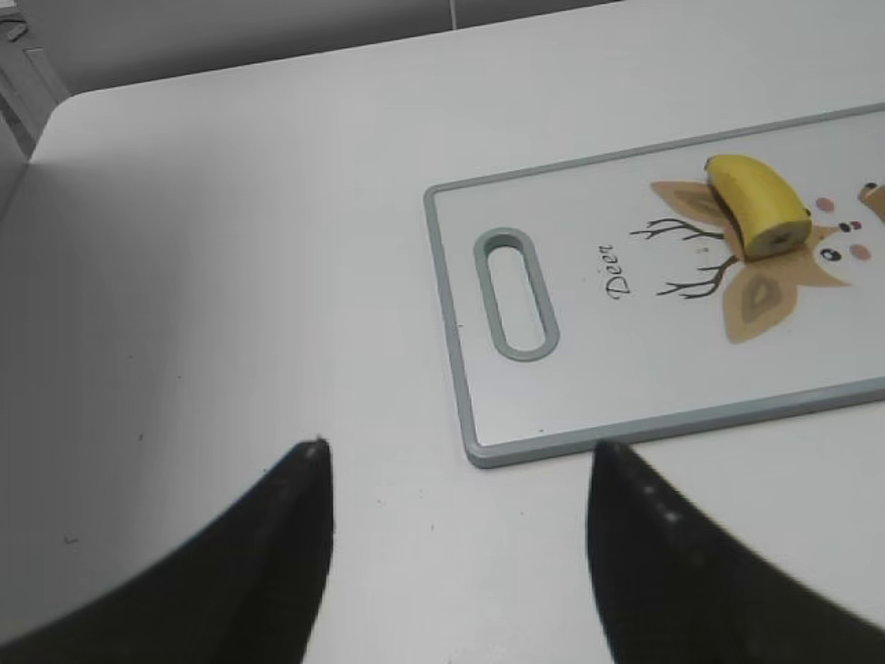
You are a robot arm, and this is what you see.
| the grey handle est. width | 39 mm. |
